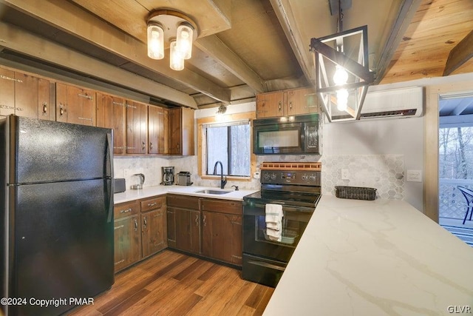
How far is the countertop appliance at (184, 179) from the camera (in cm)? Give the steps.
Edge pixels: (176, 182), (192, 182)
Physical size ≈ 29.1 cm
Size in the image = 192 − 176 = 16 px
Focal length ≈ 200 px
Distance = focal length × physical size ÷ size in the image = 200 × 29.1 ÷ 16 = 363.8 cm
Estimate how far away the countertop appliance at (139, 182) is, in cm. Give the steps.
Edge pixels: (137, 173), (137, 189)
Physical size ≈ 26.5 cm
Size in the image = 189 − 173 = 16 px
Distance = focal length × physical size ÷ size in the image = 200 × 26.5 ÷ 16 = 331.2 cm
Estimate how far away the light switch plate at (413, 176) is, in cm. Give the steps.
Edge pixels: (405, 175), (422, 175)
Physical size ≈ 17.3 cm
Size in the image = 422 − 405 = 17 px
Distance = focal length × physical size ÷ size in the image = 200 × 17.3 ÷ 17 = 203.5 cm
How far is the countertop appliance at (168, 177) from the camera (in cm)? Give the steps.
Edge pixels: (167, 166), (167, 185)
Physical size ≈ 34.2 cm
Size in the image = 185 − 166 = 19 px
Distance = focal length × physical size ÷ size in the image = 200 × 34.2 ÷ 19 = 360.0 cm
